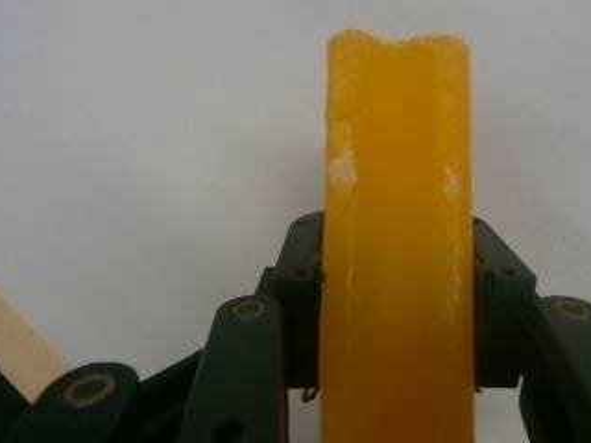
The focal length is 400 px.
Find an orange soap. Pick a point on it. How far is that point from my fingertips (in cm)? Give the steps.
Where the fingertips would meet: pixel (382, 244), depth ≈ 11.2 cm
Orange soap: pixel (396, 359), depth ≈ 7.5 cm
Ahead = object depth - fingertip depth = 7.5 - 11.2 = -3.7 cm
Right of the fingertips ≈ 0.0 cm
Down from the fingertips ≈ 1.9 cm
Straight-line distance = √(ahead² + right² + down²) = √((-3.7)² + 0.0² + 1.9²) = 4.2 cm
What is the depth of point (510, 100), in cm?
15.6
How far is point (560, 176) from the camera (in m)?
0.151
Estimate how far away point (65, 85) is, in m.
0.166
